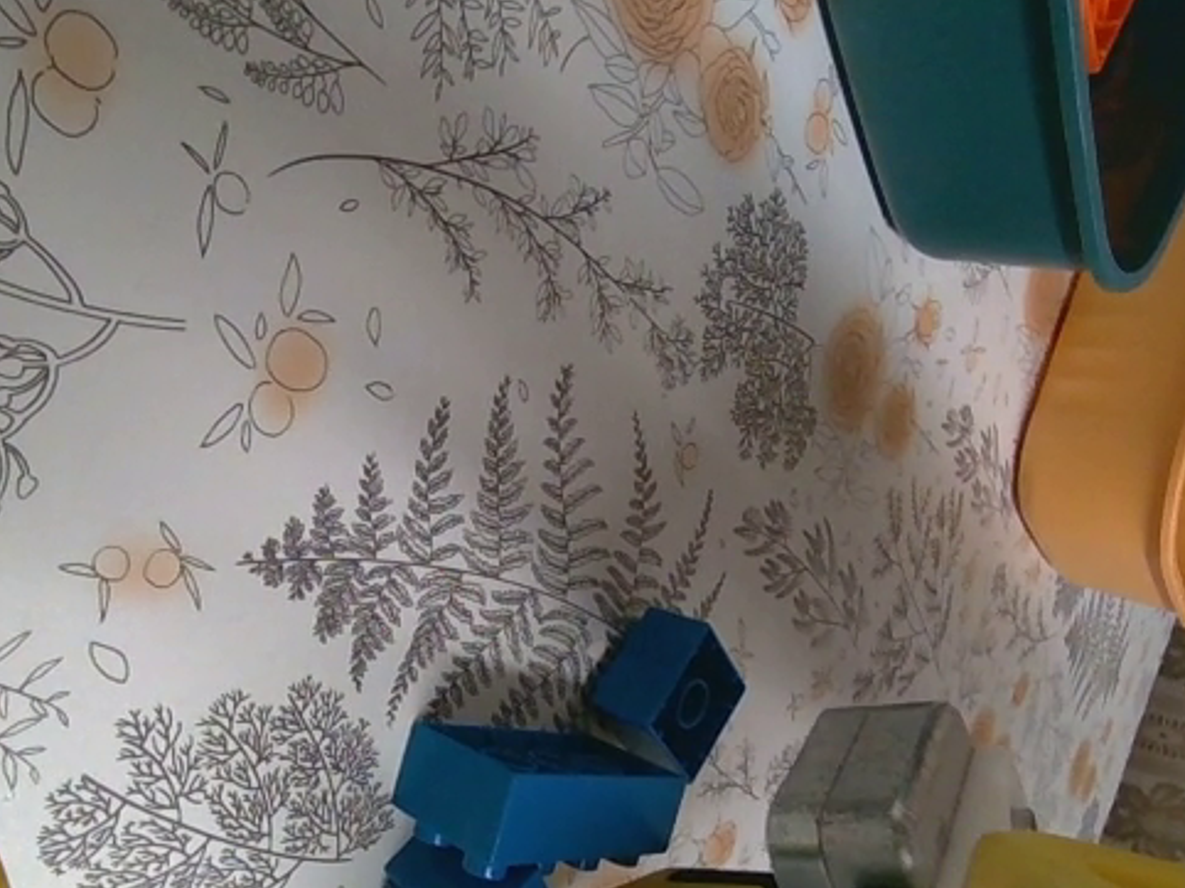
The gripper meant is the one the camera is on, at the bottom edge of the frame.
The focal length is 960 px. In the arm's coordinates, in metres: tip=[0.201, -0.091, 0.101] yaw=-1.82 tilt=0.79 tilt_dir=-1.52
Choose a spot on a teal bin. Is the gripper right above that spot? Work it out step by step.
Teal bin: pixel (1009, 158)
Going straight down, the gripper lands at: (103, 651)
Offset right in the image ≈ 0.230 m
Offset up in the image ≈ 0.089 m
Image right, in the arm's axes = (cos(yaw), sin(yaw)) = (cos(-1.82), sin(-1.82)) = (-0.247, -0.969)
Image up, in the arm's axes = (-sin(yaw), cos(yaw)) = (0.969, -0.247)
Move = offset right * image right + offset up * image up = 0.230 * (-0.247, -0.969) + 0.089 * (0.969, -0.247) = (0.029, -0.245) m
Target = tip + move = (0.201, -0.091) + (0.029, -0.245) = (0.230, -0.336) m
Length of the move = sqrt(0.029^2 + (-0.245)^2) = 0.247 m
Lined up (within 0.02 m)? 0.247 >= 0.02, so no
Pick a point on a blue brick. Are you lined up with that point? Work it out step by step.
Blue brick: pixel (669, 689)
Going straight down, the gripper lands at: (103, 651)
Offset right in the image ≈ 0.125 m
Offset up in the image ≈ -0.038 m
Image right, in the arm's axes = (cos(yaw), sin(yaw)) = (cos(-1.82), sin(-1.82)) = (-0.247, -0.969)
Image up, in the arm's axes = (-sin(yaw), cos(yaw)) = (0.969, -0.247)
Move = offset right * image right + offset up * image up = 0.125 * (-0.247, -0.969) + (-0.038) * (0.969, -0.247) = (-0.068, -0.112) m
Target = tip + move = (0.201, -0.091) + (-0.068, -0.112) = (0.133, -0.203) m
Length of the move = sqrt((-0.068)^2 + (-0.112)^2) = 0.131 m
Lined up (within 0.02 m)? 0.131 >= 0.02, so no
